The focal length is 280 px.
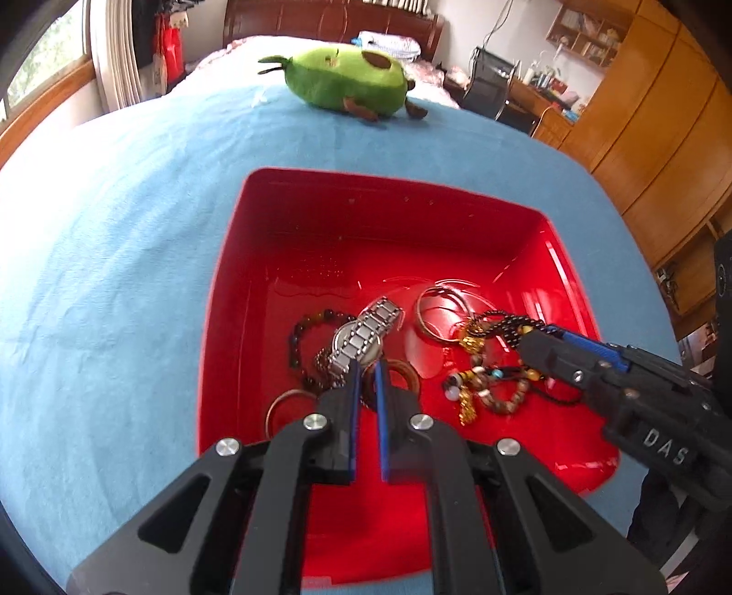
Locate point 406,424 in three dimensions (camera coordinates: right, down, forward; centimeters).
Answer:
(1.2, 3.7, 7.9)

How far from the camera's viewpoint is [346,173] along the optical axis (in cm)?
17.5

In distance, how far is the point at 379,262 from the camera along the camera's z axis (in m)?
0.228

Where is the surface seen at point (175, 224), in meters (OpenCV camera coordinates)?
(-0.173, -0.069, 0.204)

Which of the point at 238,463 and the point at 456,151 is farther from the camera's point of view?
the point at 456,151

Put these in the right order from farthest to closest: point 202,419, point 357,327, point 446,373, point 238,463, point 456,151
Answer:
point 456,151 → point 446,373 → point 357,327 → point 202,419 → point 238,463

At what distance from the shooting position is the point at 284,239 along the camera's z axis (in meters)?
0.213

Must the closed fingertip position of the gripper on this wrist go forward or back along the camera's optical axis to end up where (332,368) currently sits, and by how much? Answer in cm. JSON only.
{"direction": "forward", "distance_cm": 3.4}

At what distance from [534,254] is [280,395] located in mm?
247

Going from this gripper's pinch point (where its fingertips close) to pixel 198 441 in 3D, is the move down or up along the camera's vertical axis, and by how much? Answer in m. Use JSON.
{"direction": "down", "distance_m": 0.021}

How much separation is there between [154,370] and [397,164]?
315mm

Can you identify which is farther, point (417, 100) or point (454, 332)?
point (417, 100)

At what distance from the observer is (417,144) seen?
0.335 meters

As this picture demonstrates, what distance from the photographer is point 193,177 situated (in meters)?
0.235

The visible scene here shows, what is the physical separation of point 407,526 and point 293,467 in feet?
0.447

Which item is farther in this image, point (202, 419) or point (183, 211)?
point (183, 211)

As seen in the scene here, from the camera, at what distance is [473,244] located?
0.244 m

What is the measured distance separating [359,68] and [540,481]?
0.431 metres

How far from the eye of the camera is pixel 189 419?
142mm

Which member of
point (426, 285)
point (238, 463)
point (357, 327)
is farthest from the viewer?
point (426, 285)

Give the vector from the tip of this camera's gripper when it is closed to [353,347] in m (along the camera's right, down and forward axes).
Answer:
(-0.008, -0.007, 0.038)

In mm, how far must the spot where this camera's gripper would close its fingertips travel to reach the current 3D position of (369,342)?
41

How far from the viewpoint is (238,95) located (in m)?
0.342

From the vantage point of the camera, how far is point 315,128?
310mm

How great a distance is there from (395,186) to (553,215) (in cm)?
30.4

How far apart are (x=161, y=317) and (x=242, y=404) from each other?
0.093 meters

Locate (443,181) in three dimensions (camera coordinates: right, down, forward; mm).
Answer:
(89, -141, 303)
